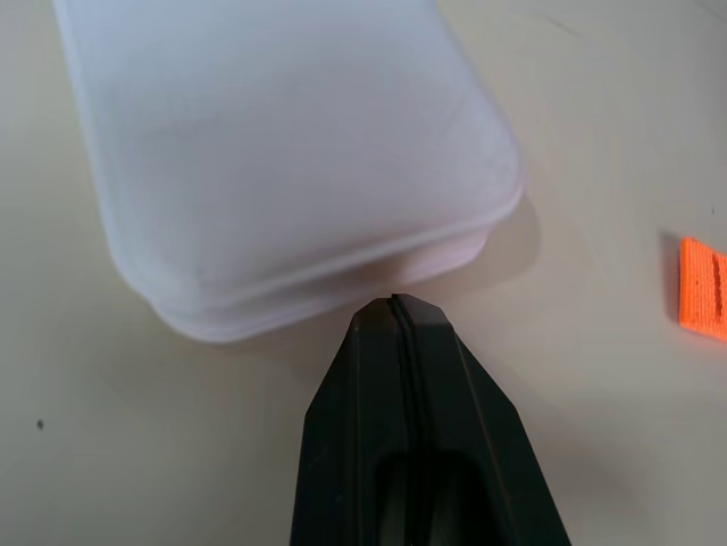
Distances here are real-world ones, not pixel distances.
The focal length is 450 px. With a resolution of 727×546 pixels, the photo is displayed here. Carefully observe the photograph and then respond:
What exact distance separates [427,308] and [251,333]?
35 mm

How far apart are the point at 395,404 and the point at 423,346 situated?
0.011m

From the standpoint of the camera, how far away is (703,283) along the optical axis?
0.365ft

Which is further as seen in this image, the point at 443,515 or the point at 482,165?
the point at 482,165

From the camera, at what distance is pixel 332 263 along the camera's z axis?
8.1cm

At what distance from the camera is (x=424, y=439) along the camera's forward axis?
0.059 m

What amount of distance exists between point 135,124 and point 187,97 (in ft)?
0.040

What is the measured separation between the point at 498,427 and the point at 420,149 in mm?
54

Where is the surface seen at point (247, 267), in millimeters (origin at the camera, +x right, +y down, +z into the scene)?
(-19, -1, 76)

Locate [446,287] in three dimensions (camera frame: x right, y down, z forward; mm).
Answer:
(20, 3, 101)

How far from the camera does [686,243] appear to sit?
0.116 metres

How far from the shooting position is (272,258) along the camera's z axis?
7.7 cm

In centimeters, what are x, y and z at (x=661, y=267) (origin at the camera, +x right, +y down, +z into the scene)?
(8.3, -0.1, 12.1)

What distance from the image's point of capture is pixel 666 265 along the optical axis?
0.398 ft

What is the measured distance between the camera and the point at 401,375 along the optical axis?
0.215 feet

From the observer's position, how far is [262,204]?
3.13 inches

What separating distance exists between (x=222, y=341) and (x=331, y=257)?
2.9 cm

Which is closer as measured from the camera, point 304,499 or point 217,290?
point 304,499

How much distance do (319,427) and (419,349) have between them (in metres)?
0.019

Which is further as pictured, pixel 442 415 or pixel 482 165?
pixel 482 165

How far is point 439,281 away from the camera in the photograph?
101mm

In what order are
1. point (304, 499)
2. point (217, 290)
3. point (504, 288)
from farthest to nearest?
point (504, 288), point (217, 290), point (304, 499)

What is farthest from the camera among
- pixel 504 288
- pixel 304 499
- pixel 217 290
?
pixel 504 288
